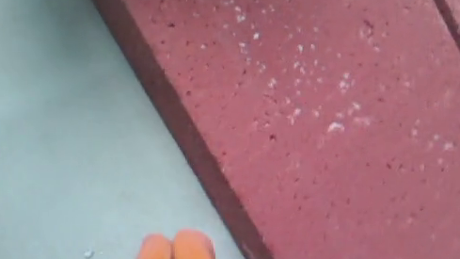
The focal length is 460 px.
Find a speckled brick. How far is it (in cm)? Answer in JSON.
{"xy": [306, 77], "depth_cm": 18.7}
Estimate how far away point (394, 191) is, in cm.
19.3
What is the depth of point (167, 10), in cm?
17.5
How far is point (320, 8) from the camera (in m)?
0.189
